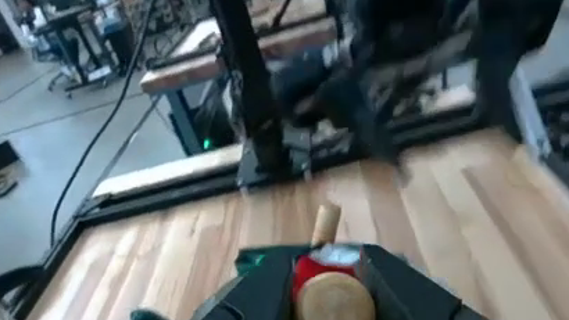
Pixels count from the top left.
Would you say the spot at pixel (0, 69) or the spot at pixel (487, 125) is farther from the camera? The spot at pixel (0, 69) sits farther back.
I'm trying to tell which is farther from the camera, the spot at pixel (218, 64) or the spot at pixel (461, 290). The farther one is the spot at pixel (218, 64).
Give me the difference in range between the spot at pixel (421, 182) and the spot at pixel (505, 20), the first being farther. 35.7 centimetres, approximately.
